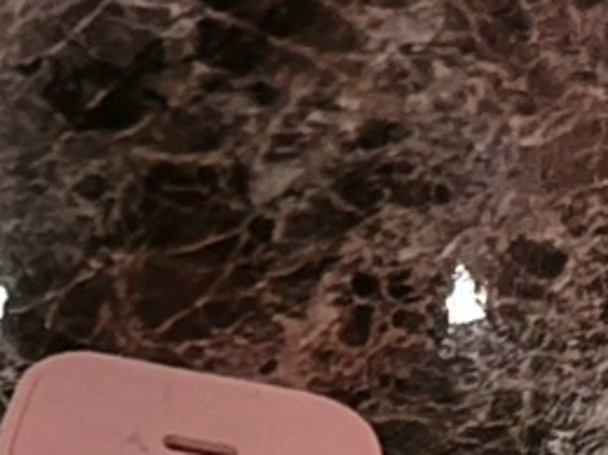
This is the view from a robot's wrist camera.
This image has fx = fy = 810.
Point (524,209) has a depth from the camera of 0.089 m.
In camera coordinates, point (426,73) has a depth of 0.082 m.
The picture puts point (221,151) at a depth of 0.084 m.
Measured in 3D, the distance from point (562,188) to point (524,209) is 0.005 m.
In camera coordinates, point (34,446) has a depth of 0.078 m.
The distance between the lens and point (515,34) is 0.080 m.
